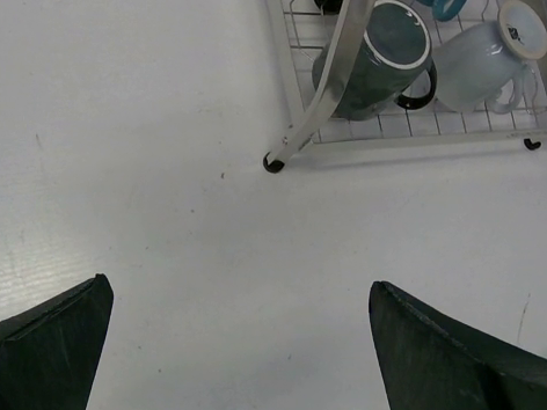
Question: Give the straight-line distance between the mug @ (393, 57) and the tool tip. (in cm) Number only.
Answer: 33.7

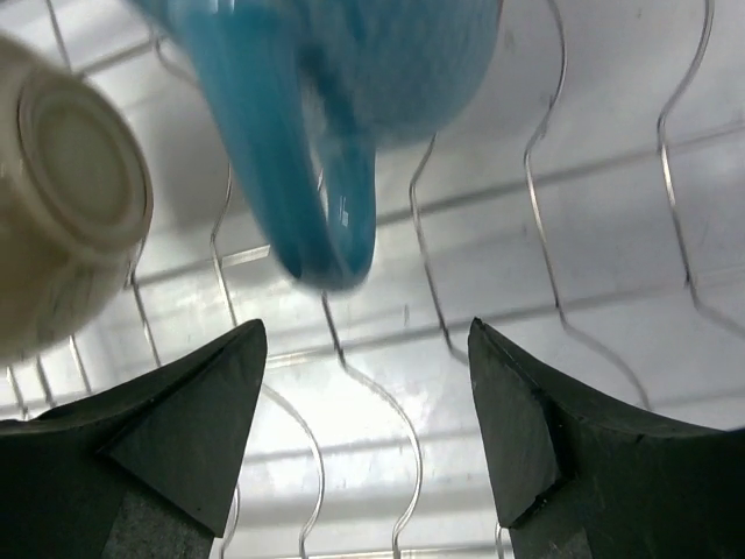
Question: Give the straight-line distance between the mug @ (76, 192) and the tool tip. (in cm) Number only.
Answer: 9.3

